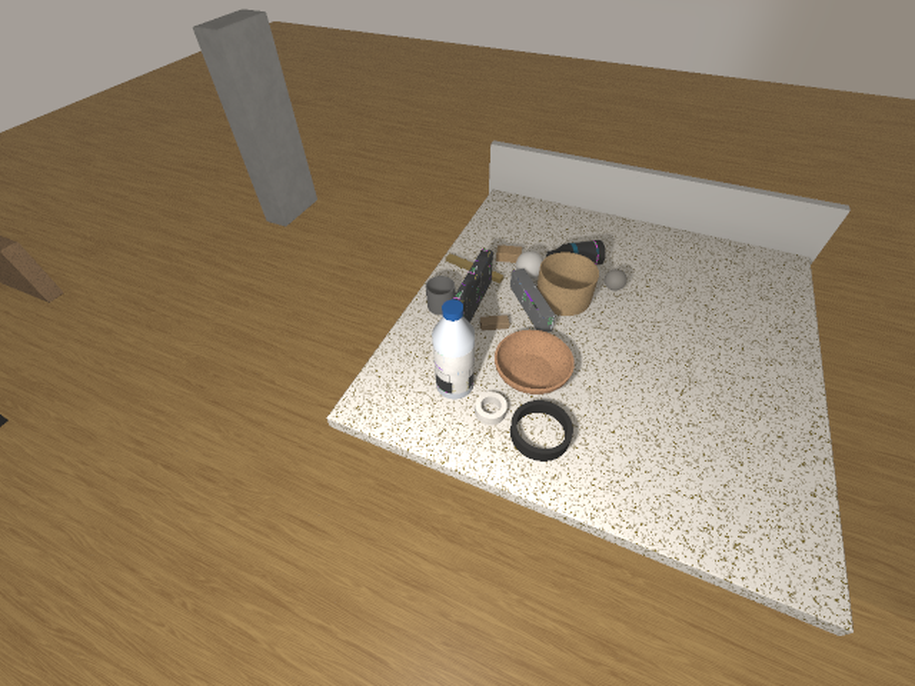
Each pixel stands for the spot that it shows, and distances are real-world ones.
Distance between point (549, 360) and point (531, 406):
11.7 cm
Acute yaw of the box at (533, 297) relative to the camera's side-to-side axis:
72°
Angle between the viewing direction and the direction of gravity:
41°
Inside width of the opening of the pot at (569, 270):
10.5 cm
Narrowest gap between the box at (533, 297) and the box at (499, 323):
4.2 cm
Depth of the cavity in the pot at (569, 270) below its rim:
6.5 cm
